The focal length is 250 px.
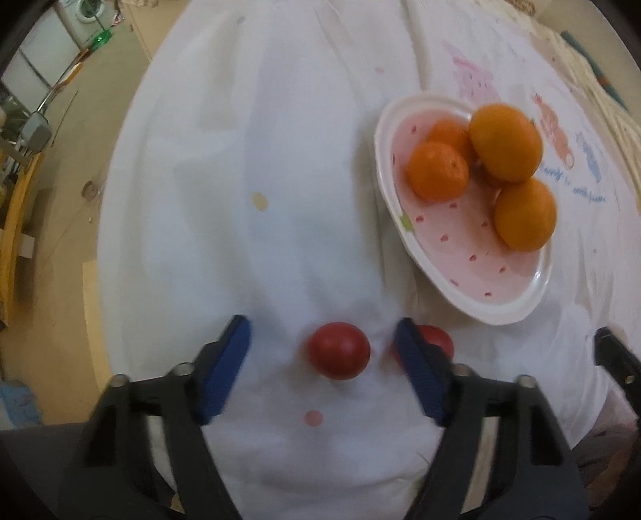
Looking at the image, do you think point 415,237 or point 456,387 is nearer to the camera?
point 456,387

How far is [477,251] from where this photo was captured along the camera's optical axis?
16.8 centimetres

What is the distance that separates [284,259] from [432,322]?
0.337 feet

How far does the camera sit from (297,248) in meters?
0.13

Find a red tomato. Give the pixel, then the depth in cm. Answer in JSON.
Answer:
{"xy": [338, 356], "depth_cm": 11.3}

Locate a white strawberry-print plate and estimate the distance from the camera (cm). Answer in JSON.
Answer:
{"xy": [517, 308], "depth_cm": 13.8}

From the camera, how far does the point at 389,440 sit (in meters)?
0.12

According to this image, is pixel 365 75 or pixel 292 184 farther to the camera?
pixel 365 75

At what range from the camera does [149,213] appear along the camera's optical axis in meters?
0.11

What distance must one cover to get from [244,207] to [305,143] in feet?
0.19

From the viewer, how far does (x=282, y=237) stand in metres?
0.13

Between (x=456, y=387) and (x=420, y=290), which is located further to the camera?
(x=420, y=290)

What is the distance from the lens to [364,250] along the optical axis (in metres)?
0.14

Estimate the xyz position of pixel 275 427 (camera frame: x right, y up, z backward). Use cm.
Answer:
(-2.7, -9.7, -11.4)

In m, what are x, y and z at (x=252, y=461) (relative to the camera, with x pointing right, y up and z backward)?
(-0.041, -0.119, -0.102)

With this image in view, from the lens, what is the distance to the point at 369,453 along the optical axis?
0.384 feet

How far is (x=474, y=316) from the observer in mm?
124

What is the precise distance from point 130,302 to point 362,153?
17.8cm

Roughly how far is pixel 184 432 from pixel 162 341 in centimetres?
7.9
